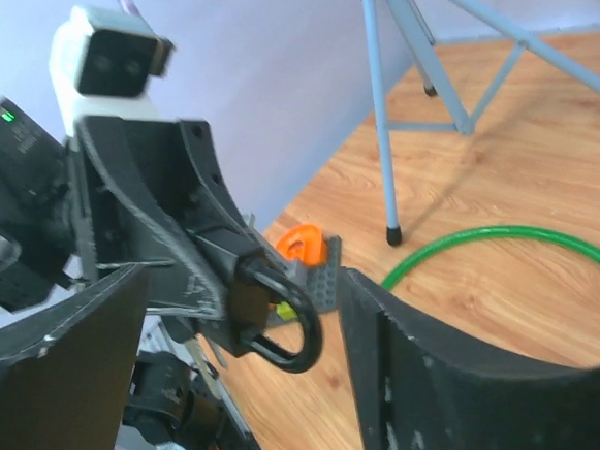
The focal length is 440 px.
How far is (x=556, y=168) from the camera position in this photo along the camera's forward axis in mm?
532

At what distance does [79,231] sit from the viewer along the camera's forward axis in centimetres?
22.4

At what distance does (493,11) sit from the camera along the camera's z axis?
48.1 cm

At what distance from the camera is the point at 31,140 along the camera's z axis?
269mm

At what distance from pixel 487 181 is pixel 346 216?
0.683 feet

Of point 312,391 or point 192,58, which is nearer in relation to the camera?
point 312,391

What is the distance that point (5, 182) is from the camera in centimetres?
26.5

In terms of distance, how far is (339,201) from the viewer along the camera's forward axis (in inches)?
29.04

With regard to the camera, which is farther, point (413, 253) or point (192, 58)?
point (192, 58)

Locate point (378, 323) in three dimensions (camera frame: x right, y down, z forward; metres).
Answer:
(0.017, 0.021, 0.099)

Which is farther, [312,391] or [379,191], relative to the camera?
[379,191]

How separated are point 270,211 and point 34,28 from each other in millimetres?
490

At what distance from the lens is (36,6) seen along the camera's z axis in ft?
1.94

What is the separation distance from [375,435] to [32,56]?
0.71 meters

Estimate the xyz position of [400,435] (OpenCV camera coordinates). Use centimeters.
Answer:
(1.9, 3.9, 8.4)

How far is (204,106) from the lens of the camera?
752 millimetres

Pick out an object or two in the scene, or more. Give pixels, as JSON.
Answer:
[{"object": "shackle", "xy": [304, 333]}, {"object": "green cable", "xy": [551, 236]}]

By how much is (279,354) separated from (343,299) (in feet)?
0.19
